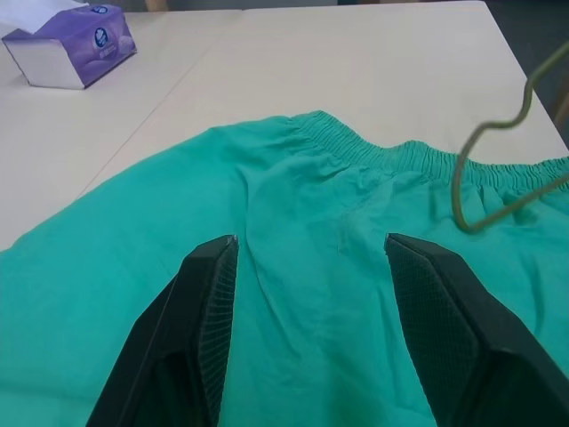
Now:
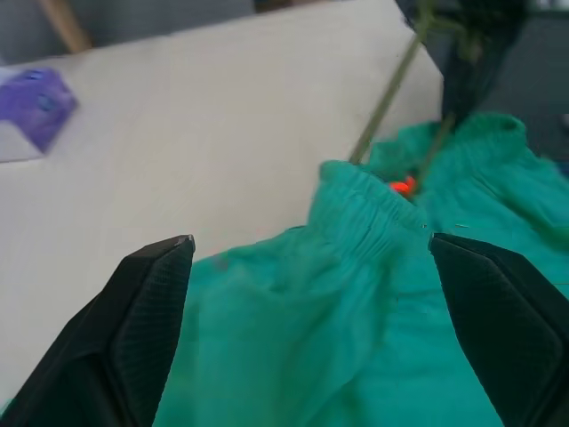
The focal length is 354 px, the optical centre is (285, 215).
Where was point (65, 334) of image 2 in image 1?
on the gripper
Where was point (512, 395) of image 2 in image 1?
on the gripper
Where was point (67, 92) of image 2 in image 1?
[127, 35]
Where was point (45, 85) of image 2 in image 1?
[106, 21]
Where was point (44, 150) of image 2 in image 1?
[85, 83]
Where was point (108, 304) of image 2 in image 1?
on the gripper
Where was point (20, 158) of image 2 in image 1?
[62, 86]
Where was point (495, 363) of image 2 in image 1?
on the gripper
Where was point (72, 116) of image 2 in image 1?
[126, 60]
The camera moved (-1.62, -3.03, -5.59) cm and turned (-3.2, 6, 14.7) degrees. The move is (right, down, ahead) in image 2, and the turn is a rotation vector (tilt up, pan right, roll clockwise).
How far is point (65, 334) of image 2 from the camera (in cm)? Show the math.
Match in image 1: it moves with the camera, so can't triangulate
Depth ~ 6.1 cm
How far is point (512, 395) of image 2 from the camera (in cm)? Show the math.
Match in image 1: it moves with the camera, so can't triangulate
Depth ~ 6.9 cm
